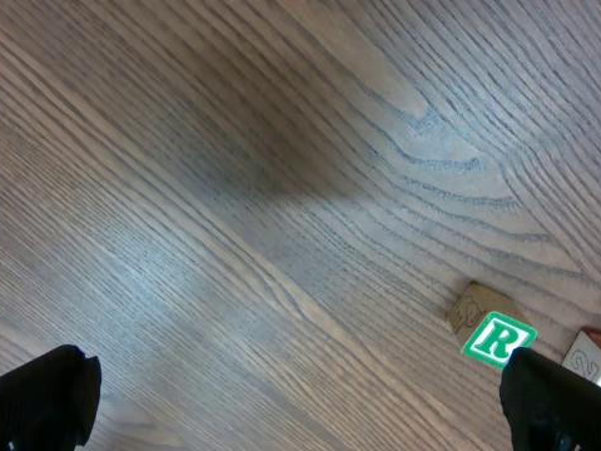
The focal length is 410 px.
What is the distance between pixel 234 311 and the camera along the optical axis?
25.6cm

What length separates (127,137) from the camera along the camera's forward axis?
0.718 feet

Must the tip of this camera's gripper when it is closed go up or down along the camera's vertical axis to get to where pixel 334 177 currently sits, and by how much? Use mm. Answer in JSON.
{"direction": "up", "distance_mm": 60}

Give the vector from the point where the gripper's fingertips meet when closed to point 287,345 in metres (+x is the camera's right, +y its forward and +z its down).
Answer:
(-0.004, 0.168, 0.043)

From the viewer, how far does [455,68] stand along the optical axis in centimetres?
20.0

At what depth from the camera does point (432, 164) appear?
0.712ft

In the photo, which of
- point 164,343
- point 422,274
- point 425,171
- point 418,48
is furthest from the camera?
point 164,343

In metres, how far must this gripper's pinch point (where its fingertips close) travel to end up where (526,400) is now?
0.052

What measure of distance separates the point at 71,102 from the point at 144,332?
0.148m

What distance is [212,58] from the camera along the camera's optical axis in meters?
0.203

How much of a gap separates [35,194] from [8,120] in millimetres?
43

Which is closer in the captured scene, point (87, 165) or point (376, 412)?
point (87, 165)

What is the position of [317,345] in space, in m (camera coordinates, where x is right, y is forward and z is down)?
(0.011, 0.262, 0.077)

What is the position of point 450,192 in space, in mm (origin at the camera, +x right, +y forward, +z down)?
(80, 222, -18)

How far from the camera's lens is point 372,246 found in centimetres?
23.5

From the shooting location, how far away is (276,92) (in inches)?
8.16

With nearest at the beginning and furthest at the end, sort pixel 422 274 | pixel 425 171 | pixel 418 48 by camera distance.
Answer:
pixel 418 48
pixel 425 171
pixel 422 274

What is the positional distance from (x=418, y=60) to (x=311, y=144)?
66mm

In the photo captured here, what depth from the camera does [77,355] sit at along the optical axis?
8.7 cm

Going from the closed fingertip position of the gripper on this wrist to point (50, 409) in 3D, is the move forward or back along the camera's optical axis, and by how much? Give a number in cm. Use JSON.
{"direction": "back", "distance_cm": 1.7}

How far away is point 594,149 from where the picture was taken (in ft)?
0.691

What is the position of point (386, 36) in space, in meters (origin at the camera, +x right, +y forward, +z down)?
(0.041, 0.196, -0.090)

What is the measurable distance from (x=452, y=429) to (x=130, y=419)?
231 millimetres

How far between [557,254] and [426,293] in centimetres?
7.5

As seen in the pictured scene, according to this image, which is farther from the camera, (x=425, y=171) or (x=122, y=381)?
(x=122, y=381)

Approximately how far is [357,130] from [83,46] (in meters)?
0.147
